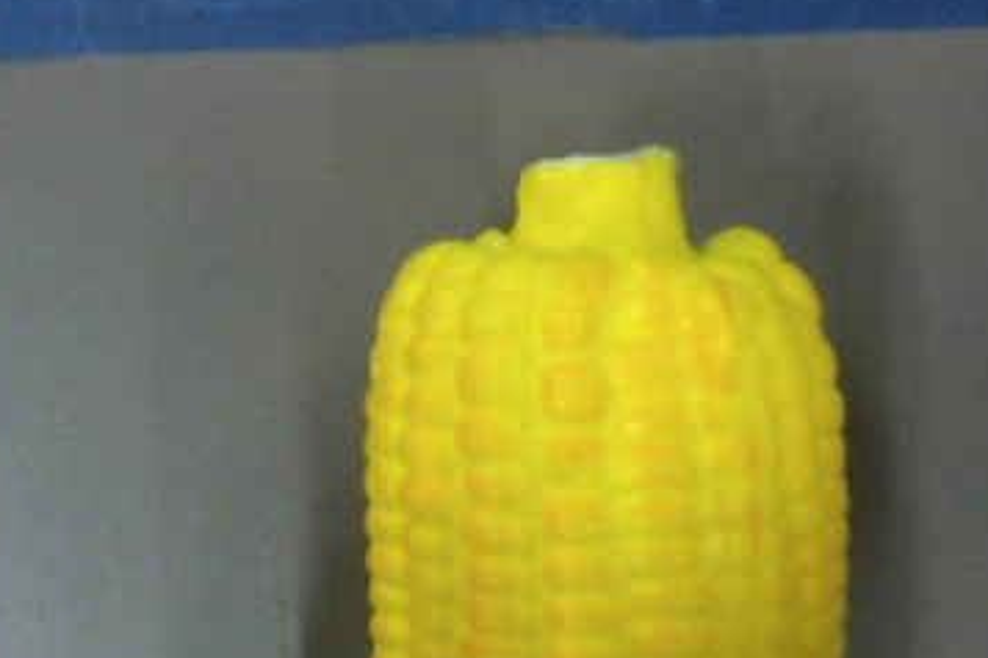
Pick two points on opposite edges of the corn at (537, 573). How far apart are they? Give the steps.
True size ≈ 4.9 cm
Edges: (369, 573), (845, 573)
Size in pixels = 845 - 369 = 476 px
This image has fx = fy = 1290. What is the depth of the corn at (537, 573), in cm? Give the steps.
Distance from the camera = focal length * true size / size in pixels = 1290 * 4.9 / 476 = 13.3 cm
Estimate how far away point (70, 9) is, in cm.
16.2
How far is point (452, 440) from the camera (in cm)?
12.6
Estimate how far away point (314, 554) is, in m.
0.167
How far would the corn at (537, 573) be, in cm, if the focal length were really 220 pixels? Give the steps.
Distance from the camera = focal length * true size / size in pixels = 220 * 4.9 / 476 = 2.3 cm
